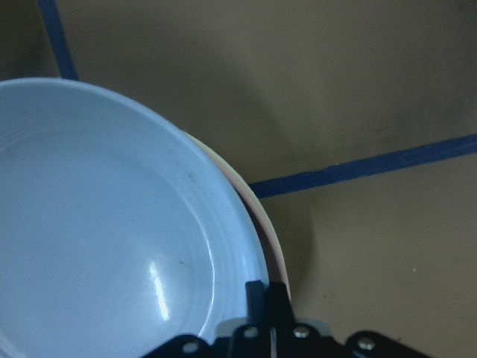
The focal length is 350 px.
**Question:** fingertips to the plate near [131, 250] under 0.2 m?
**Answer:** Yes.

